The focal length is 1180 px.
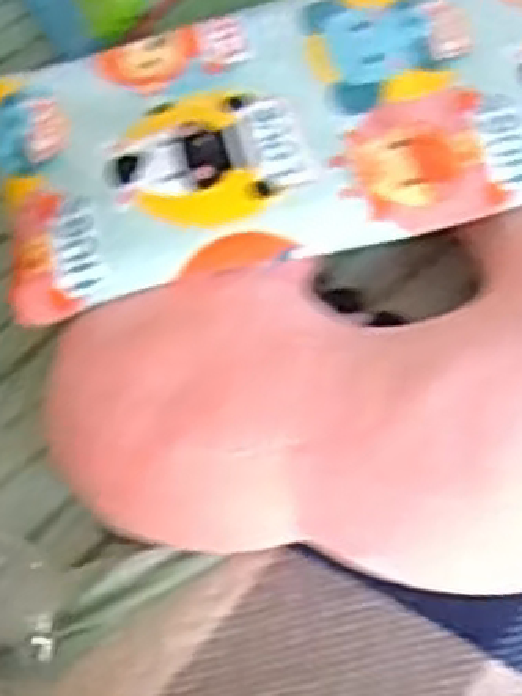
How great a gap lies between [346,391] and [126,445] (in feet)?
0.479

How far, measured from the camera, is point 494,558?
68.7cm

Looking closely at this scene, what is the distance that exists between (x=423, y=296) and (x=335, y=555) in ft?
0.954

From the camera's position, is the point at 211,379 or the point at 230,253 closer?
the point at 211,379

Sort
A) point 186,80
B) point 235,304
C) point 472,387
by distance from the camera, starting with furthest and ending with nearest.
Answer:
point 186,80 → point 235,304 → point 472,387

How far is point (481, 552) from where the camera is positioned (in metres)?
0.686

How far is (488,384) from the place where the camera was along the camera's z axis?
684 mm

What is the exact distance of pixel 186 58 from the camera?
926 millimetres

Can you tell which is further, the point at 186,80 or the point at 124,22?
the point at 124,22

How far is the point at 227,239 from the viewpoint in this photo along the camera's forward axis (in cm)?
82.3

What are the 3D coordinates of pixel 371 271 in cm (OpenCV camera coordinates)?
(8.8, -6.1, 93.0)

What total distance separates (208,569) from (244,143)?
1.001 ft

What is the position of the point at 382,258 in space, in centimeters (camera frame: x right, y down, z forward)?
(9.7, -7.1, 93.0)

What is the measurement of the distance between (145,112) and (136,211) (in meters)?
0.099

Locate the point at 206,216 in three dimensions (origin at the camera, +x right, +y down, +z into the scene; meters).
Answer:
(-0.037, -0.091, 0.828)

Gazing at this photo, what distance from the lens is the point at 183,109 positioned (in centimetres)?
88.6

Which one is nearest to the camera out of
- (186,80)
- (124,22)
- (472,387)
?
(472,387)

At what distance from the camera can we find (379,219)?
0.828m

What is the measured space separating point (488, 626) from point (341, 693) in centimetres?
9.8

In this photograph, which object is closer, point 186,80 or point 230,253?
point 230,253

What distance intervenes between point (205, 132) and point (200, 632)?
0.360 m

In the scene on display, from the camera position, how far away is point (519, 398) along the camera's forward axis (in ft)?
2.196

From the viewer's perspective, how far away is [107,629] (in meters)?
0.733
